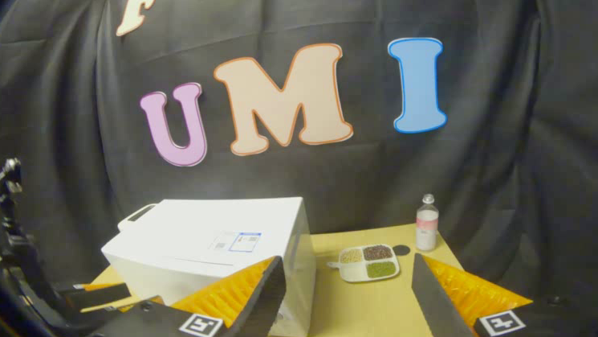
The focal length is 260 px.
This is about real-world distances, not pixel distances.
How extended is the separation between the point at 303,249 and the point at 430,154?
0.474 metres

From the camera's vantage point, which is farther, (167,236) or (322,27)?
(322,27)

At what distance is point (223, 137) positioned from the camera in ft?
2.497

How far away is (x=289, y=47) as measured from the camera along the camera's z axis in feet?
2.067

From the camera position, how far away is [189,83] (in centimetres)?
71.6

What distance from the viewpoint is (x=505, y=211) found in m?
0.665

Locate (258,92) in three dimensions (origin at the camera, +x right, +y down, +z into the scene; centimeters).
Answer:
(-12.1, -23.8, 68.4)

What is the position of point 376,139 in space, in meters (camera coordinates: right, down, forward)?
(0.214, -0.091, 0.687)

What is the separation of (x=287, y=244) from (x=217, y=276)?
13.5 centimetres

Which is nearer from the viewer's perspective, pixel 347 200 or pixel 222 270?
pixel 222 270

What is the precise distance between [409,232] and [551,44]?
0.821m

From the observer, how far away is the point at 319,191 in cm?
77.0

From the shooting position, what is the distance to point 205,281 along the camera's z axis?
14.35 inches

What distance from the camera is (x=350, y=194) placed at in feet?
2.491

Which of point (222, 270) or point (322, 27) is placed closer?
point (222, 270)

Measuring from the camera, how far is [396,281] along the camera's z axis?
21.23 inches

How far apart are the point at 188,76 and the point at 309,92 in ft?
1.305
